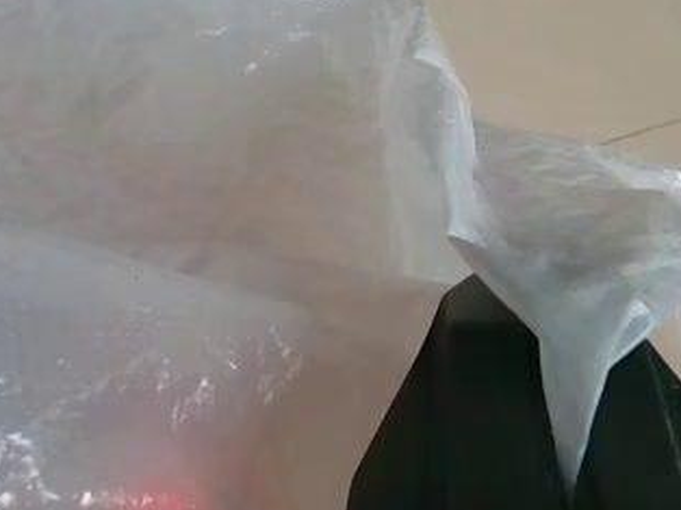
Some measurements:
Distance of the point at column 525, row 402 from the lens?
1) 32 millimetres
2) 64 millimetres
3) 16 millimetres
2)
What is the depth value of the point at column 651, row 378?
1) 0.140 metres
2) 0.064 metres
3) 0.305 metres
2)
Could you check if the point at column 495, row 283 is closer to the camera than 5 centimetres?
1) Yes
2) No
2)
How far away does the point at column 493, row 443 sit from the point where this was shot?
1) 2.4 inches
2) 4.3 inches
1)
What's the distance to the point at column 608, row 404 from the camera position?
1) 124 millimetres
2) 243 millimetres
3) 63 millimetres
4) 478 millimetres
3)
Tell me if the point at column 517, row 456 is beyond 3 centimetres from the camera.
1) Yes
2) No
1)
